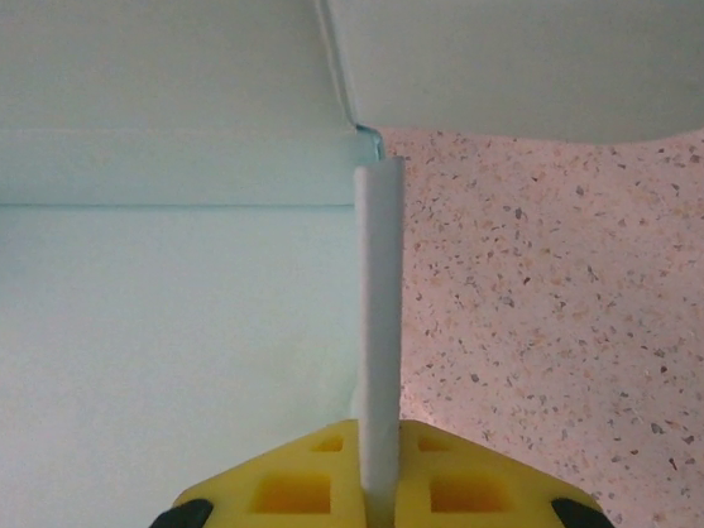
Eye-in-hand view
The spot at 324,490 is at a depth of 0.071 m.
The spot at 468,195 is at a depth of 0.228 m.
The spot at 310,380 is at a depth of 0.107 m.
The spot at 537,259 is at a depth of 0.204 m.
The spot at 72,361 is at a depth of 0.111 m.
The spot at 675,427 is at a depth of 0.167 m.
